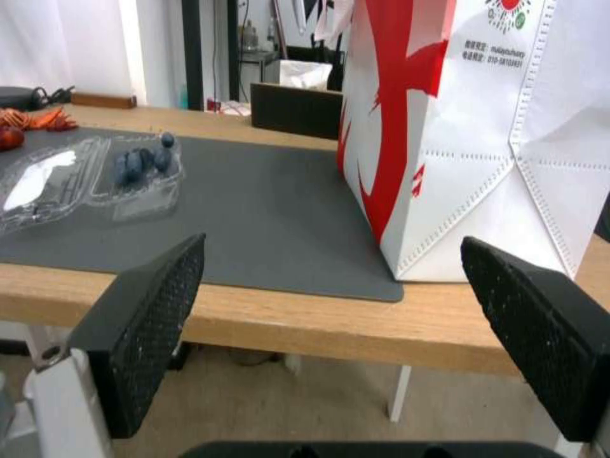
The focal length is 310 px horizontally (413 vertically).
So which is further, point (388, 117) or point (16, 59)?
Point (16, 59).
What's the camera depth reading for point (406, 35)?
26.0 cm.
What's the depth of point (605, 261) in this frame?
36.8 cm.
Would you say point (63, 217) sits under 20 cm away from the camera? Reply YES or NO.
NO.
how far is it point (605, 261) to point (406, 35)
33.4 cm.
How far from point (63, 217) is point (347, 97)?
36.4 cm.
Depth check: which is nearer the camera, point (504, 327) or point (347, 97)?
Point (504, 327).
